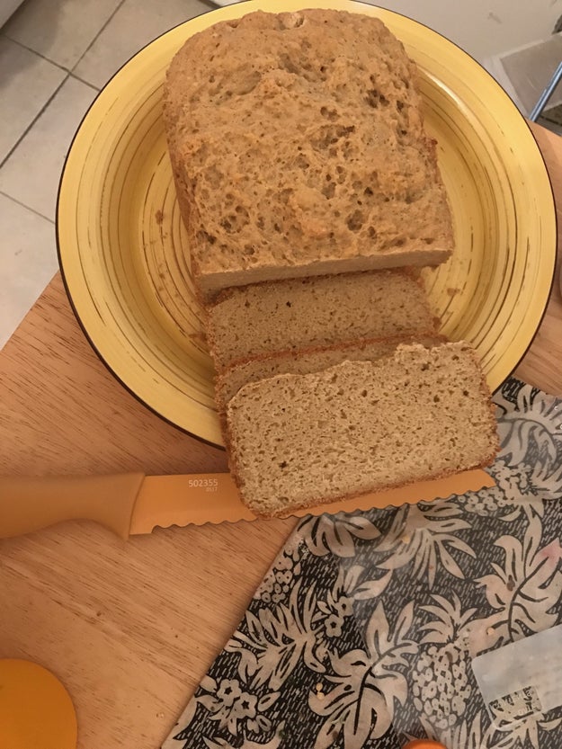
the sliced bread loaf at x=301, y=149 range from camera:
17.6 inches
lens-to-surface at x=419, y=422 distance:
18.4 inches
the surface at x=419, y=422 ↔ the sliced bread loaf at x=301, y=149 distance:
6.0 inches
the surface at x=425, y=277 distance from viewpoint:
19.6 inches
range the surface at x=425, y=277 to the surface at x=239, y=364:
4.6 inches
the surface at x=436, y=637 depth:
18.1 inches
